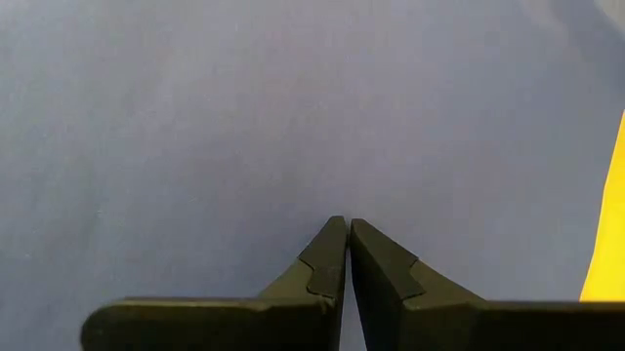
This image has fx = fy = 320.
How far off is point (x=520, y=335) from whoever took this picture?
~3.5 centimeters

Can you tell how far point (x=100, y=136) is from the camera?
~8.4 centimeters

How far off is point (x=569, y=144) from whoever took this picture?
~13.6 centimeters

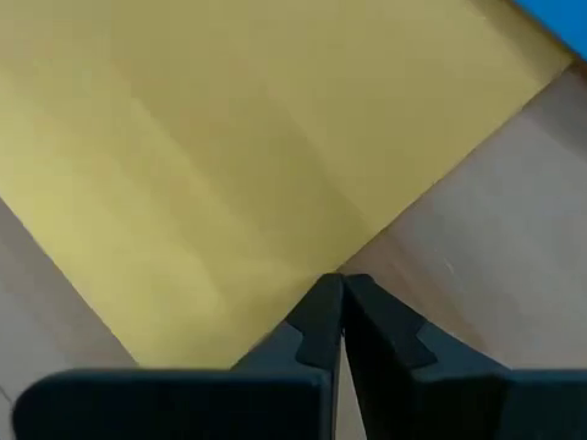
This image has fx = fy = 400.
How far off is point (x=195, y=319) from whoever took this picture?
~12.1 centimeters

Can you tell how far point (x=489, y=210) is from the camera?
~9.0 centimeters

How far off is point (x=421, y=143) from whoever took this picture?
~9.5 centimeters

